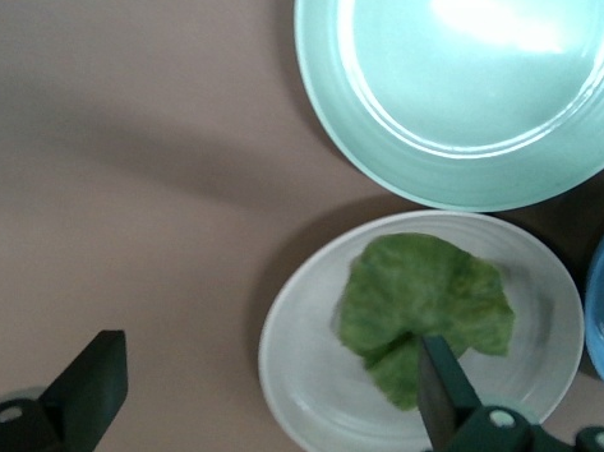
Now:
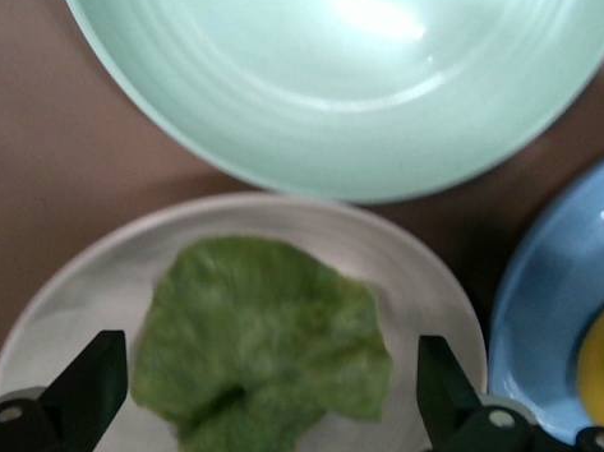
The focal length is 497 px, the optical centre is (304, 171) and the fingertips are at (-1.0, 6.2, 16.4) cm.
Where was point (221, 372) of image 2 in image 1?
[400, 323]
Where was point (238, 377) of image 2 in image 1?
[411, 325]
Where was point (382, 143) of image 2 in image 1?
[503, 172]
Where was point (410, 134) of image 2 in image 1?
[522, 165]
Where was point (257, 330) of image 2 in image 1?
[423, 295]
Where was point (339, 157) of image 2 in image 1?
[473, 183]
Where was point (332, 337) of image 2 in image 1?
[472, 299]
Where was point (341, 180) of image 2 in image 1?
[476, 198]
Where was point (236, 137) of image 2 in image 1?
[409, 176]
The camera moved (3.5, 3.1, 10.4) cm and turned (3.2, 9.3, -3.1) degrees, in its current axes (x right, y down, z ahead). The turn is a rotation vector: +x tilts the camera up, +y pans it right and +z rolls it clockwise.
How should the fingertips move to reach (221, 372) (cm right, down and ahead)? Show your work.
Match in image 1: (400, 323)
Lens distortion: small
Corrected for the turn = (400, 323) rotated by (-3.2, -9.3, 3.1) degrees = (310, 354)
Disparity in x = 310 - 221 = 89 px
Pixels from centre = 310 - 304 = 6 px
Depth = (focal length × move right - pixels from centre × move ahead) / disparity = (497 × 3.5 - 6 × 10.4) / 89 = (1739.5 - 62.4) / 89 = 1677.1 / 89 = 18.8 cm
Right of the camera = (x - centre x) × depth / focal length = (221 - 304) × 18.8 / 497 = -3.1 cm
Down from the camera = (y - centre y) × depth / focal length = (372 - 171) × 18.8 / 497 = 7.6 cm
Offset = (right, down, depth) - fingertips = (-3.1, 7.6, 18.8) - (-1.0, 6.2, 16.4) = (-2.1, 1.4, 2.4) cm
Between the fingers? no
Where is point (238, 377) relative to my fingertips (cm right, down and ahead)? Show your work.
Match in image 1: (411, 325)
Lens distortion: small
Corrected for the turn = (411, 325) rotated by (-3.2, -9.3, 3.1) degrees = (321, 356)
Disparity in x = 321 - 238 = 83 px
Pixels from centre = 321 - 304 = 17 px
Depth = (focal length × move right - pixels from centre × move ahead) / disparity = (497 × 3.5 - 17 × 10.4) / 83 = (1739.5 - 176.8) / 83 = 1562.7 / 83 = 18.8 cm
Right of the camera = (x - centre x) × depth / focal length = (238 - 304) × 18.8 / 497 = -2.5 cm
Down from the camera = (y - centre y) × depth / focal length = (377 - 171) × 18.8 / 497 = 7.8 cm
Offset = (right, down, depth) - fingertips = (-2.5, 7.8, 18.8) - (-1.0, 6.2, 16.4) = (-1.5, 1.6, 2.4) cm
Between the fingers? no
